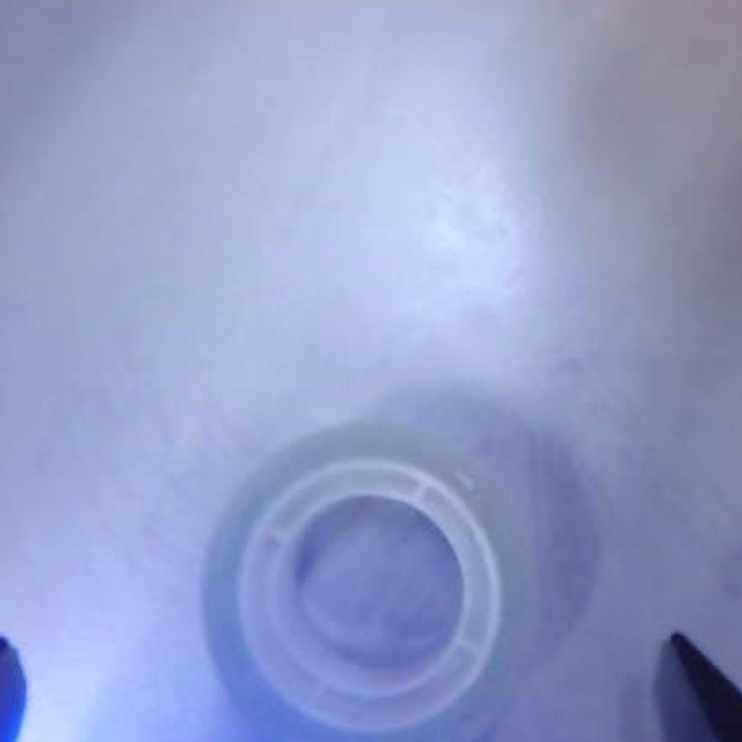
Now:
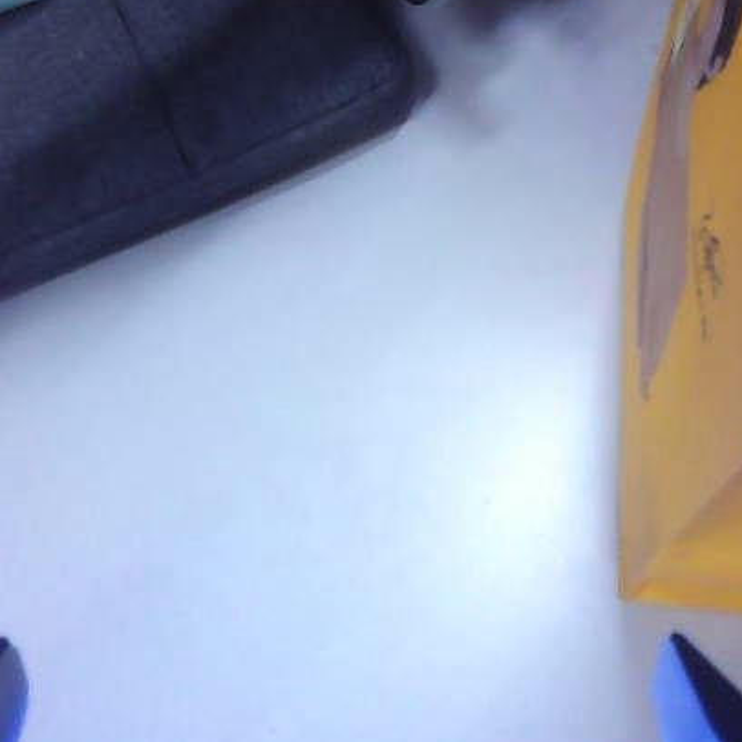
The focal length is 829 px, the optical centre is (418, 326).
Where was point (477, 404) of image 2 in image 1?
out of view
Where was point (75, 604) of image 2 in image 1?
out of view
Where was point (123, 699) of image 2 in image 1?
out of view
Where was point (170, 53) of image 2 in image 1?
out of view
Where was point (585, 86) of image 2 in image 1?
out of view
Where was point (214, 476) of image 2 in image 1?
out of view
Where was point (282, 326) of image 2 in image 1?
out of view
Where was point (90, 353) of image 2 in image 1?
out of view
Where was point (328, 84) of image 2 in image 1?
out of view
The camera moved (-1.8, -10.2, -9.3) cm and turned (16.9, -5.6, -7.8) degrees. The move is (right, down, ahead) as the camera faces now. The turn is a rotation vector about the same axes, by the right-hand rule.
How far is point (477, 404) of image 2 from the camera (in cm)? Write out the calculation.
Match in image 1: out of view, so can't triangulate
Depth by eye ≈ 28.7 cm
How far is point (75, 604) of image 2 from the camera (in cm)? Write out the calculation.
Match in image 1: out of view, so can't triangulate
Depth by eye ≈ 27.1 cm
